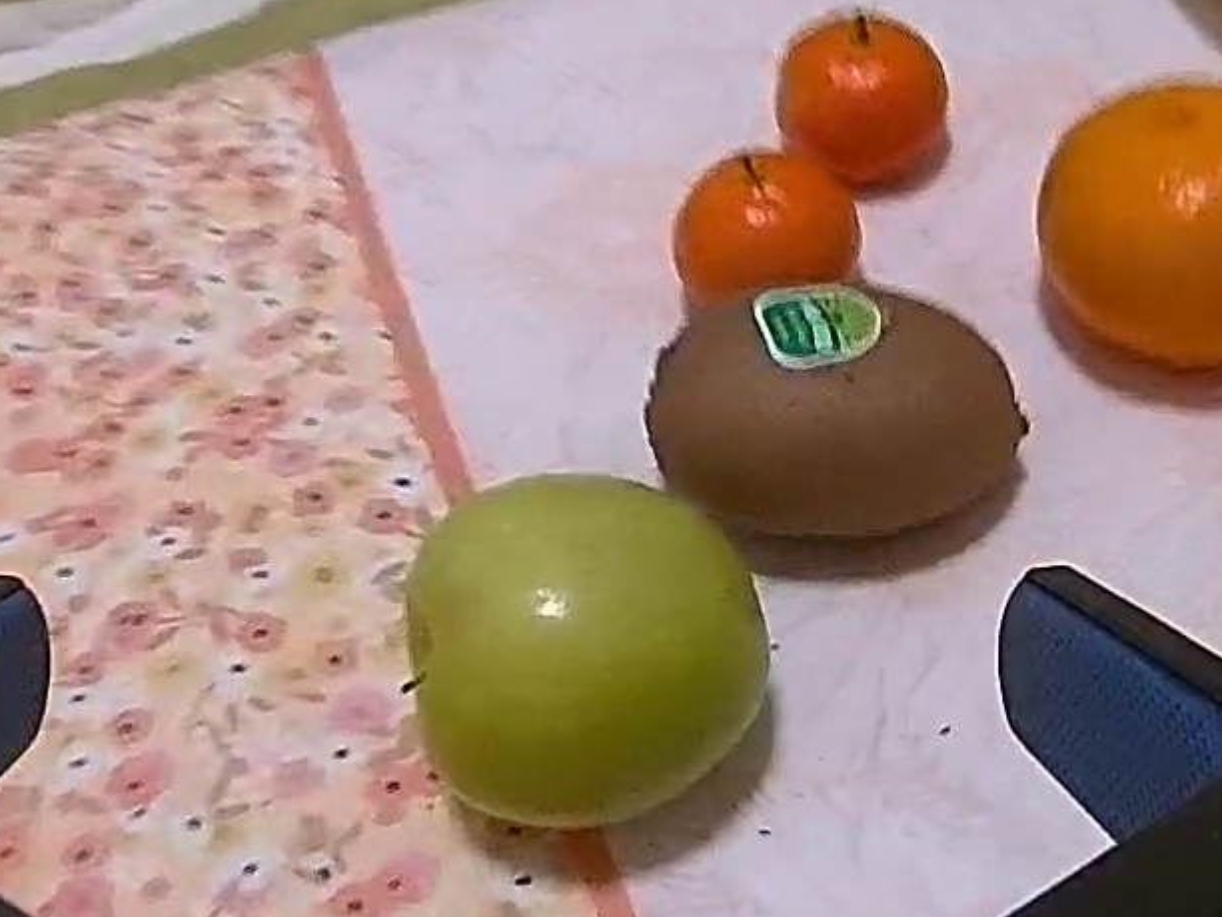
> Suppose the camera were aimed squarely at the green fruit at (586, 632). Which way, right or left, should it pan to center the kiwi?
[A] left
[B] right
[B] right
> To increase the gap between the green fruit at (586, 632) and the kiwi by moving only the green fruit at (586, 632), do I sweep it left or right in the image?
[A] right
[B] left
[B] left
